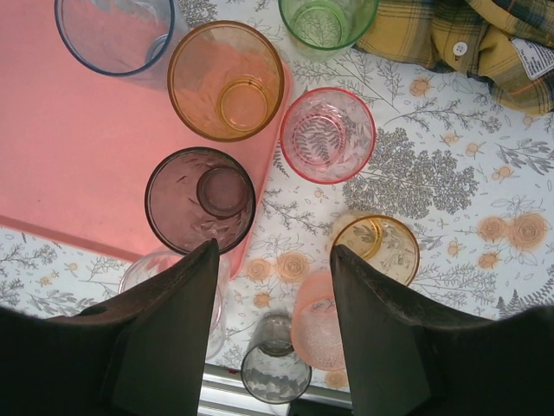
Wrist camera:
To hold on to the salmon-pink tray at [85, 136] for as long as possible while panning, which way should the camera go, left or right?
left
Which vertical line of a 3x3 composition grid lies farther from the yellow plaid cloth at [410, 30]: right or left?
left
